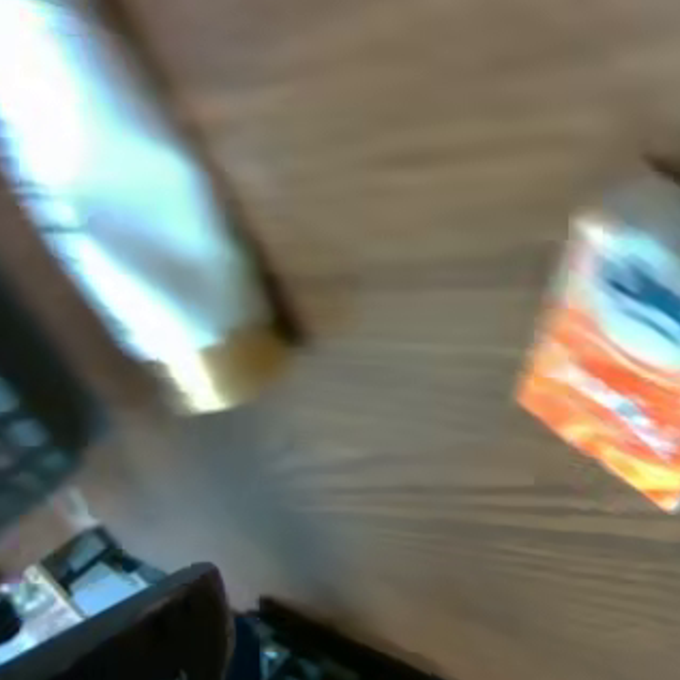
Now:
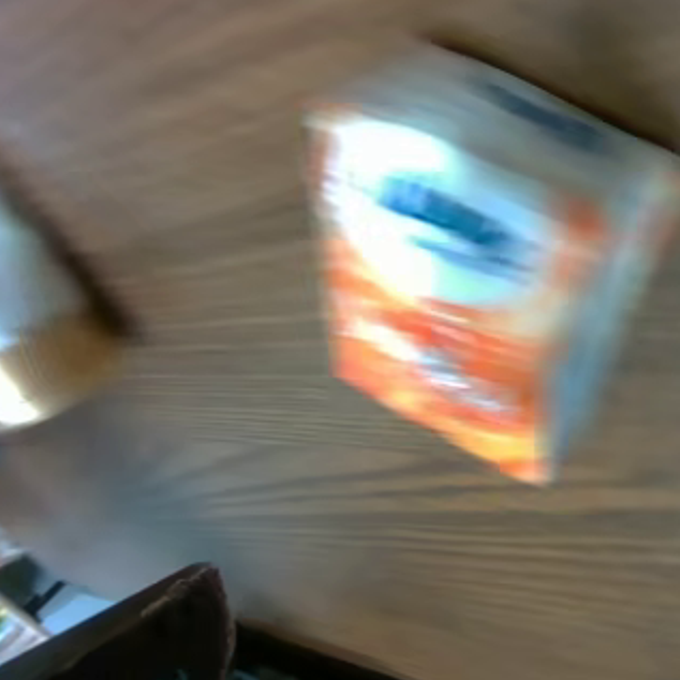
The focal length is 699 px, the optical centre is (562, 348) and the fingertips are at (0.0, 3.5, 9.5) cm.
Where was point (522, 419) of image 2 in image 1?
[679, 458]
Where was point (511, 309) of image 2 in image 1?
out of view
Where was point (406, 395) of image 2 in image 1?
[582, 428]
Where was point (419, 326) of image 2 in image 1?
[617, 377]
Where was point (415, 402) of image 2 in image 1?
[588, 434]
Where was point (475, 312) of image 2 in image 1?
[666, 372]
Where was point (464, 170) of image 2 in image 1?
out of view
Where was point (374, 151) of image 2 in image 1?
[617, 251]
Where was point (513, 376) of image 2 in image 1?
out of view
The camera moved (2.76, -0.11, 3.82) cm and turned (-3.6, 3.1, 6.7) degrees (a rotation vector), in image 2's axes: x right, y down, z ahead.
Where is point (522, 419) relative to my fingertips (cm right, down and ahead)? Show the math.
Same point in image 1: (679, 458)
Lens distortion: small
Without the rotation = (679, 458) rotated by (3.6, -3.1, -6.7) degrees = (649, 401)
Shift in x = 649 - 522 = 127 px
Pixels from centre = 649 - 562 = 87 px
Depth = (focal length * move right - pixels from centre * move ahead) / shift = (699 * 2.76 - 87 * 3.82) / 127 = (1929.24 - 332.34) / 127 = 1596.9 / 127 = 12.6 cm
Right of the camera = (x - centre x) * depth / focal length = (522 - 562) * 12.6 / 699 = -0.7 cm
Down from the camera = (y - centre y) * depth / focal length = (419 - 348) * 12.6 / 699 = 1.3 cm
Offset = (right, down, depth) - fingertips = (-0.7, 1.3, 12.6) - (0.0, 3.5, 9.5) = (-0.7, -2.2, 3.1) cm
Would closing now pinch that exact spot? no
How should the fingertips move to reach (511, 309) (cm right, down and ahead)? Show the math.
Same point in image 1: out of view, so can't triangulate
Estimated depth ≈ 10.8 cm
Right of the camera = (x - centre x) * depth / focal length = (511 - 562) * 10.8 / 699 = -0.8 cm
Down from the camera = (y - centre y) * depth / focal length = (309 - 348) * 10.8 / 699 = -0.6 cm
Offset = (right, down, depth) - fingertips = (-0.8, -0.6, 10.8) - (0.0, 3.5, 9.5) = (-0.8, -4.1, 1.3) cm
Would closing now pinch that exact spot? no
